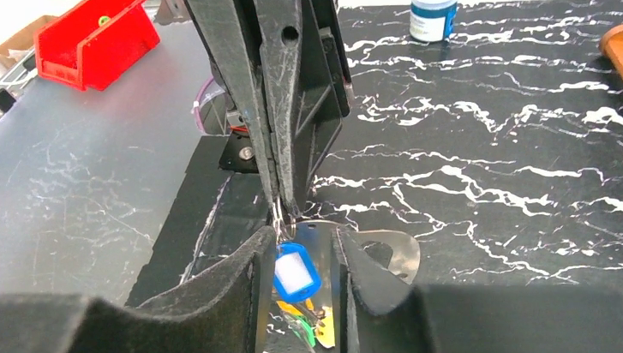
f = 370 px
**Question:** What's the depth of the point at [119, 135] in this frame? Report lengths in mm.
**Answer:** About 538 millimetres

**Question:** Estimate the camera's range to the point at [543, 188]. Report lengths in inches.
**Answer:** About 14.8 inches

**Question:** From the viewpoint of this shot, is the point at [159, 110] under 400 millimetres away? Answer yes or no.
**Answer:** No

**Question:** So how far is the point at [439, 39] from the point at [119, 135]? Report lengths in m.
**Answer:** About 0.485 metres

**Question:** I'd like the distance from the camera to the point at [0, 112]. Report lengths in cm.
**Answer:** About 62.4 centimetres

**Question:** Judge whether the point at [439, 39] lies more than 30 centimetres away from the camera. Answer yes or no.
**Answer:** Yes

